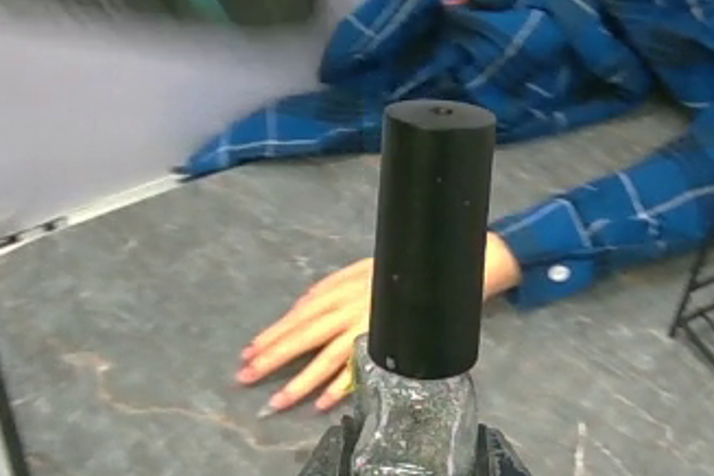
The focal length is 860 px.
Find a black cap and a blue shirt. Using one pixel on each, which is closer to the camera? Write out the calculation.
Black cap: pixel (437, 143), depth ≈ 10.3 cm
Blue shirt: pixel (562, 42), depth ≈ 69.2 cm
Depths: 10.3 < 69.2
Closer: black cap
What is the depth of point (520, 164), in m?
0.72
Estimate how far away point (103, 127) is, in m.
0.71
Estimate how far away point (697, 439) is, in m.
0.56
